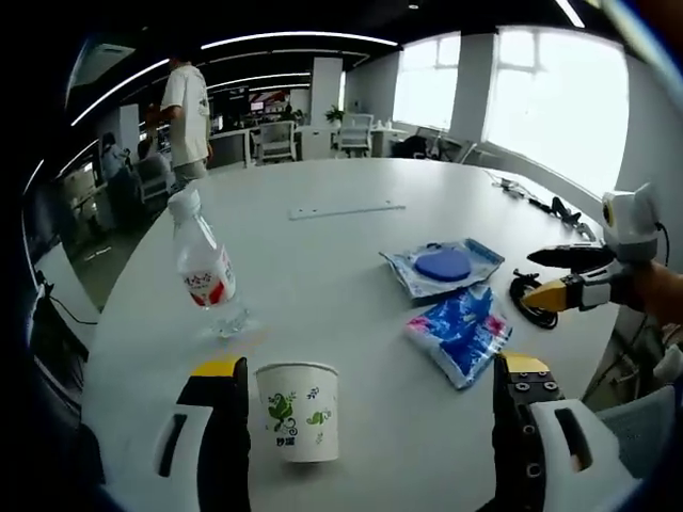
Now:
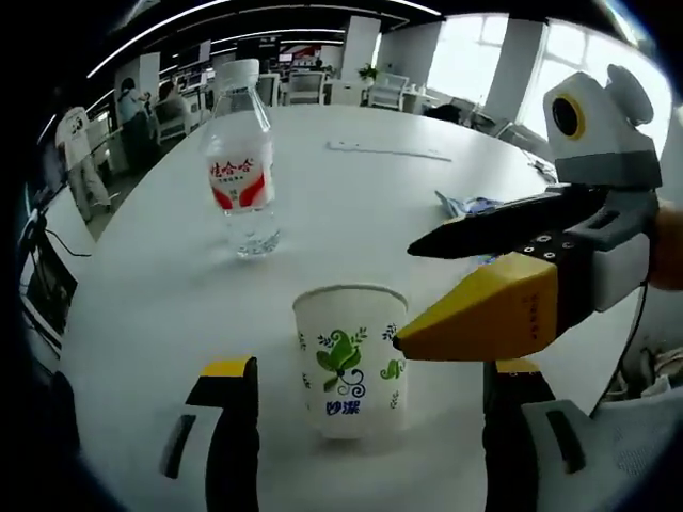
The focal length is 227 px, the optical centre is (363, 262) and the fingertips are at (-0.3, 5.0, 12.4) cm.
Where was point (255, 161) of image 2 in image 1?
[212, 274]
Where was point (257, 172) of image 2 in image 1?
[216, 281]
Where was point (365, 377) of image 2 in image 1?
[297, 423]
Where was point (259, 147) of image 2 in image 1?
[213, 264]
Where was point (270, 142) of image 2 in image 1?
[221, 254]
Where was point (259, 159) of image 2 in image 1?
[215, 272]
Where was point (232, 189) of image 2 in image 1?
[202, 293]
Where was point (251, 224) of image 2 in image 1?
[221, 310]
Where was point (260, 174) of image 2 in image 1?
[219, 282]
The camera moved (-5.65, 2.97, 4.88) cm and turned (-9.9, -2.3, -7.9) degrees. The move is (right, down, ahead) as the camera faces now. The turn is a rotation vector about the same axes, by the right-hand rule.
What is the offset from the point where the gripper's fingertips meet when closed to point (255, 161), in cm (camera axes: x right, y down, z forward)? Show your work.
Match in image 1: (212, 274)
Lens distortion: too large to triangulate
Depth by eye ≈ 13.2 cm
Right of the camera ≈ -7.5 cm
Down from the camera ≈ -7.0 cm
From the fingertips = (right, down, depth) - fingertips = (-7.5, -7.0, 13.2) - (-0.3, 5.0, 12.4) = (-7.2, -12.0, 0.8) cm
Between the fingers? no
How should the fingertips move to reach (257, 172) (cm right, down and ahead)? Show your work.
Match in image 1: (216, 281)
Lens distortion: too large to triangulate
Depth by eye ≈ 13.8 cm
Right of the camera ≈ -7.5 cm
Down from the camera ≈ -6.4 cm
From the fingertips = (right, down, depth) - fingertips = (-7.5, -6.4, 13.8) - (-0.3, 5.0, 12.4) = (-7.2, -11.4, 1.4) cm
Between the fingers? no
